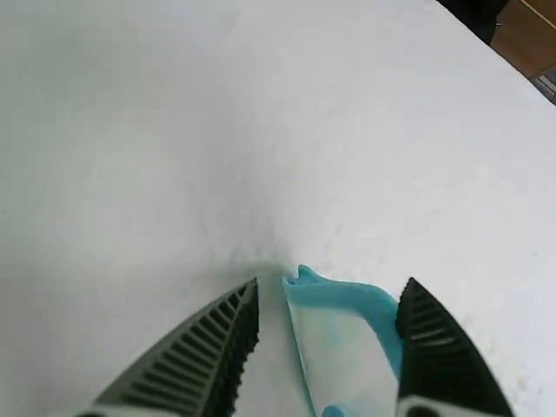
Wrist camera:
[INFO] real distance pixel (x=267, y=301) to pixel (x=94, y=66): 21.8 centimetres.
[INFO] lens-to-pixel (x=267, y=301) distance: 29.0 centimetres.
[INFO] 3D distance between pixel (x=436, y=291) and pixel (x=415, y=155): 11.4 centimetres.
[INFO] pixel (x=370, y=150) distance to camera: 32.9 centimetres.
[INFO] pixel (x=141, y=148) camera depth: 29.3 centimetres.
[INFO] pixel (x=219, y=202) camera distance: 29.8 centimetres.
